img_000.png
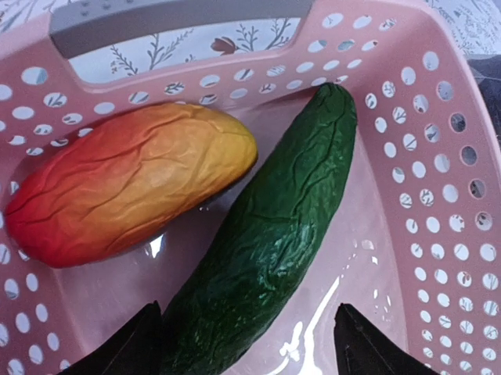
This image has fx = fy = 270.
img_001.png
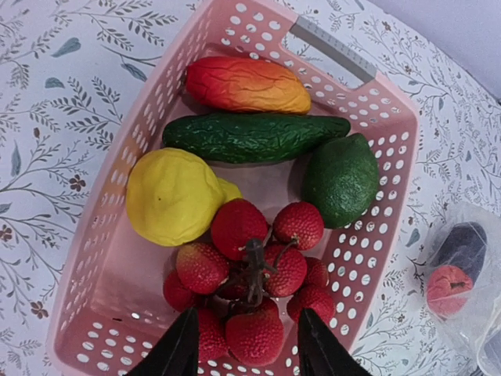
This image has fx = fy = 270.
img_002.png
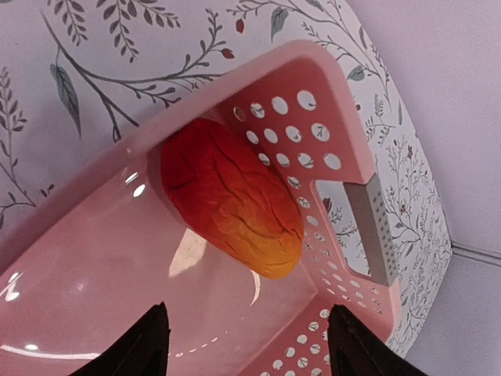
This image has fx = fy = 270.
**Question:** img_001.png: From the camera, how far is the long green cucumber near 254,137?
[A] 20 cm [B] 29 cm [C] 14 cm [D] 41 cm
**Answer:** [A] 20 cm

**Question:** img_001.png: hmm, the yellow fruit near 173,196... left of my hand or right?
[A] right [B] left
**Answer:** [B] left

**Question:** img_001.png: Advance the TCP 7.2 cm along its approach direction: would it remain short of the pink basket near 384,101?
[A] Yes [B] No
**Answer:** [A] Yes

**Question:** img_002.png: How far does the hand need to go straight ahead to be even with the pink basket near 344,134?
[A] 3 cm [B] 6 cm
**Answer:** [A] 3 cm

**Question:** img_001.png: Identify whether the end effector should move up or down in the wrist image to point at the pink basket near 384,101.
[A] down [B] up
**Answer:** [B] up

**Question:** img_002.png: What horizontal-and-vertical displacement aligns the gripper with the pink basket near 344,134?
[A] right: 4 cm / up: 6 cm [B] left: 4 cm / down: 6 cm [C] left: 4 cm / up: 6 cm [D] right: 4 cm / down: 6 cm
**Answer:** [A] right: 4 cm / up: 6 cm

